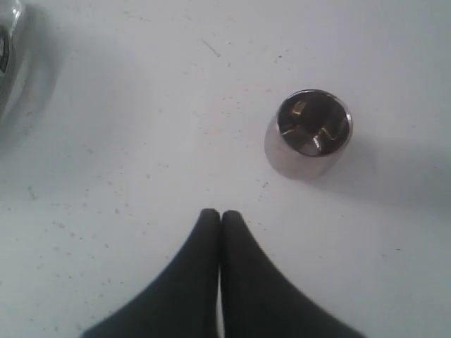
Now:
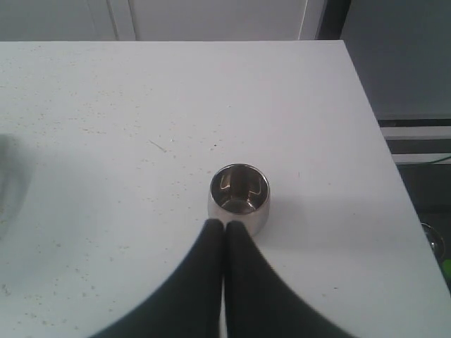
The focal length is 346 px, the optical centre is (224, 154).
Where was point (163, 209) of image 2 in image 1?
[211, 128]
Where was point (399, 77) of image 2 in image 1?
out of view
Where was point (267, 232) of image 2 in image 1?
[330, 176]
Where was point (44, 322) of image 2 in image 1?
[71, 233]
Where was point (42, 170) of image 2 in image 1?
[74, 58]
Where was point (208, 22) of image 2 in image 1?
out of view
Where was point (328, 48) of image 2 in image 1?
out of view
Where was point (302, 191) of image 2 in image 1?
[382, 132]
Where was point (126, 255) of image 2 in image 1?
[164, 175]
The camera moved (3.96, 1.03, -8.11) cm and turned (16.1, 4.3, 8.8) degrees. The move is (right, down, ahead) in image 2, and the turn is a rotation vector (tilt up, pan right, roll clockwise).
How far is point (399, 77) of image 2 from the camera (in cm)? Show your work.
Match in image 1: out of view, so can't triangulate
Depth by eye ≈ 110.8 cm
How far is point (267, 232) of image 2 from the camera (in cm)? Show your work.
Match in image 1: (330, 176)
Lens distortion: small
Corrected for the turn = (330, 176) rotated by (-16.1, -4.3, -8.8) degrees = (317, 261)
Parallax in x = 317 - 267 = 50 px
Pixels from centre = 317 - 224 = 93 px
Depth = (focal length · move right - pixels from centre · move ahead) / parallax = (346 · 3.96 - 93 · (-8.11)) / 50 = (1370.16 - (-754.23)) / 50 = 2124.39 / 50 = 42.5 cm
